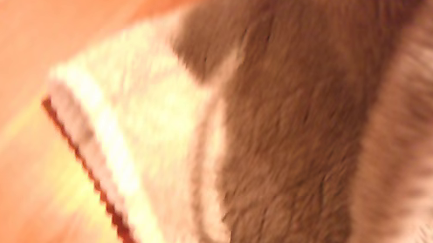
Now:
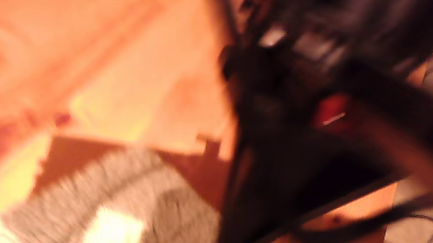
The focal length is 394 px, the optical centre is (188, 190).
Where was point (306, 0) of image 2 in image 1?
moved
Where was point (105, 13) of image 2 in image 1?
out of view
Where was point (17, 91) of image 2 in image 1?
out of view
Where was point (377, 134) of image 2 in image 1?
out of view
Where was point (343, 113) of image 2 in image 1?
out of view
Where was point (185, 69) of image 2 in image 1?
out of view
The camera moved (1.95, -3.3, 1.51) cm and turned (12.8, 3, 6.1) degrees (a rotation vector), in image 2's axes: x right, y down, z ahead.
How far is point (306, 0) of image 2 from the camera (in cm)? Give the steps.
Match in image 1: it moved, so can't triangulate
Depth by eye ≈ 12.2 cm
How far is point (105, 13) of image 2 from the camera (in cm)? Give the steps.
Match in image 1: out of view, so can't triangulate
Depth by eye ≈ 25.4 cm
